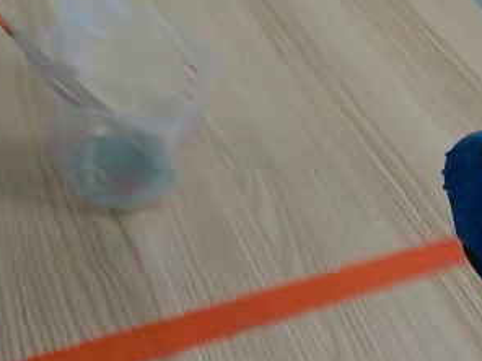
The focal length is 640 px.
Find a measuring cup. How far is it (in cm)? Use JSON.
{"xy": [135, 60], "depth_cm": 38.0}
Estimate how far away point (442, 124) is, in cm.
47.4
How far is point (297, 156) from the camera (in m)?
0.42
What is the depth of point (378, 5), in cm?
57.8
